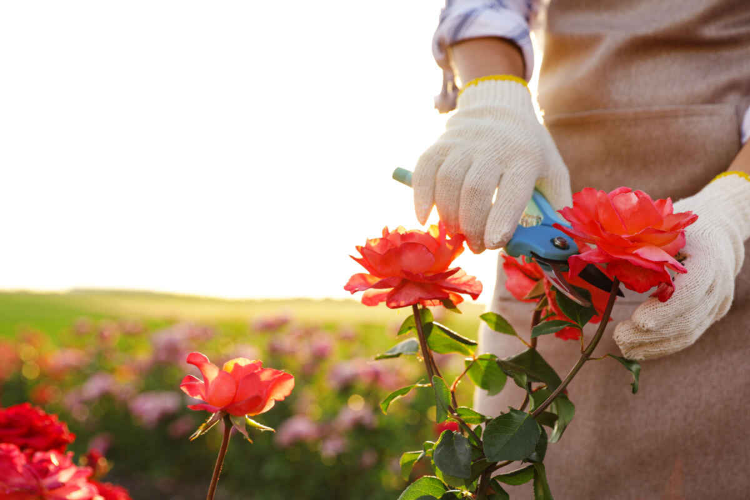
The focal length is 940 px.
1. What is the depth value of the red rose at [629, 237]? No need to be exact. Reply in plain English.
The red rose at [629, 237] sits 671 millimeters from the camera.
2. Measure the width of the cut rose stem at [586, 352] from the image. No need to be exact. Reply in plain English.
To fit around the cut rose stem at [586, 352], the fingers should spread 5 millimeters.
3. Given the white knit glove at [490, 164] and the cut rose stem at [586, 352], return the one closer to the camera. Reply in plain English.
Between the white knit glove at [490, 164] and the cut rose stem at [586, 352], the one more in the foreground is the cut rose stem.
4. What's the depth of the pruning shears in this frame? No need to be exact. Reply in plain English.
The camera depth at the pruning shears is 767 millimeters.
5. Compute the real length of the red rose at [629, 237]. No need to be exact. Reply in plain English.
The true length of the red rose at [629, 237], not its pixel size, is 98 millimeters.
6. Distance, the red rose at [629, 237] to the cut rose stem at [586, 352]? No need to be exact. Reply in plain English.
Going straight from the red rose at [629, 237] to the cut rose stem at [586, 352] covers 89 millimeters.
